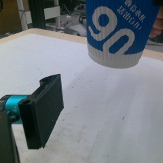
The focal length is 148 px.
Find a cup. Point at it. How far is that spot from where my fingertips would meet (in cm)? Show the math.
Where the fingertips would meet: at (115, 91), depth ≈ 11.4 cm
Cup: at (121, 32), depth ≈ 11.5 cm
Forward = object depth - fingertip depth = 11.5 - 11.4 = 0.1 cm
Right of the fingertips ≈ 0.5 cm
Down from the fingertips ≈ -4.6 cm
Total distance = √(forward² + right² + down²) = √(0.1² + 0.5² + (-4.6)²) = 4.6 cm
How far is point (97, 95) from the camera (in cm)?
28.0
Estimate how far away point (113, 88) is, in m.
0.304
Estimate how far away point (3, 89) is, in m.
0.266
